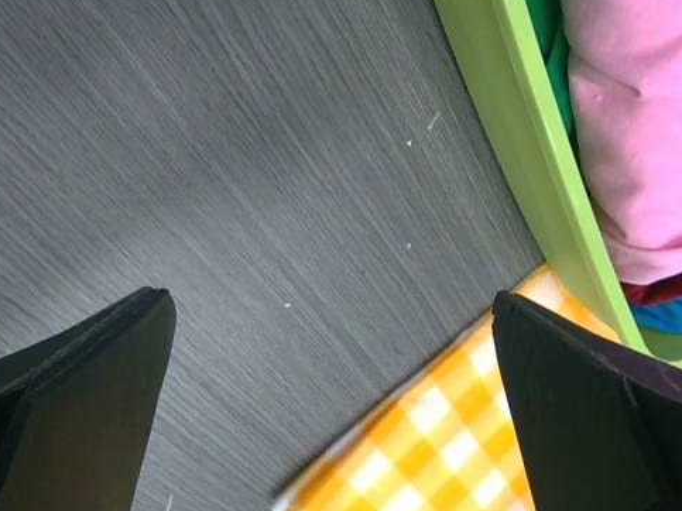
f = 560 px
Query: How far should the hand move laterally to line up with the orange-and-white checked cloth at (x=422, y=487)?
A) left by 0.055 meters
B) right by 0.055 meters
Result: B
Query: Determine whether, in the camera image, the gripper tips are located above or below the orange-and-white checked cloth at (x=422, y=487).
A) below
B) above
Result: B
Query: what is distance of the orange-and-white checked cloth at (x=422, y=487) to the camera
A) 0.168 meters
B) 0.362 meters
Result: B
